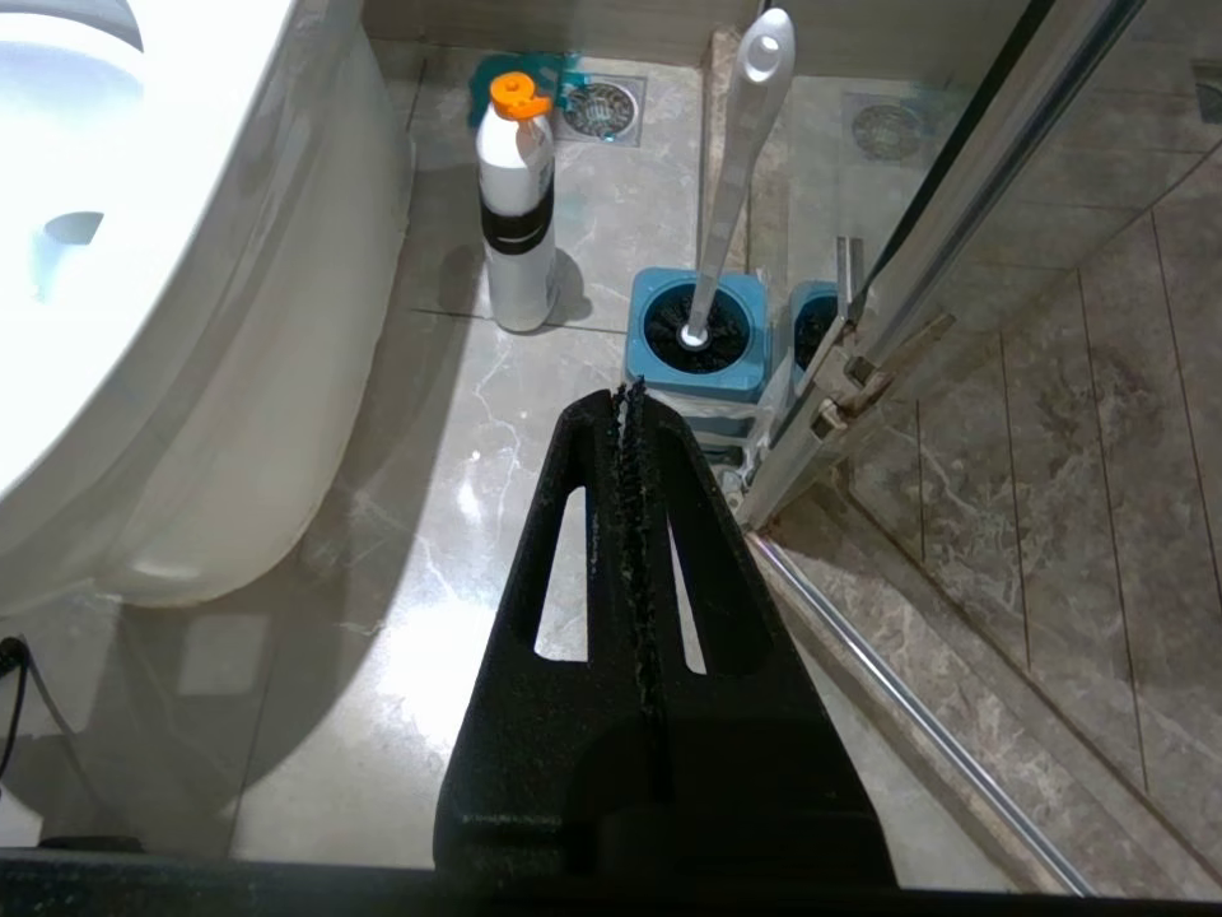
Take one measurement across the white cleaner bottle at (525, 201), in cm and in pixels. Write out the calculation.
Actual size: about 5.8 cm
Endpoints: (481, 203), (552, 201)
Size in pixels = sqrt((552 - 481)^2 + (203 - 201)^2) = 71 px
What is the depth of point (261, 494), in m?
0.619
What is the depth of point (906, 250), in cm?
35.2
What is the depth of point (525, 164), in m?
0.616
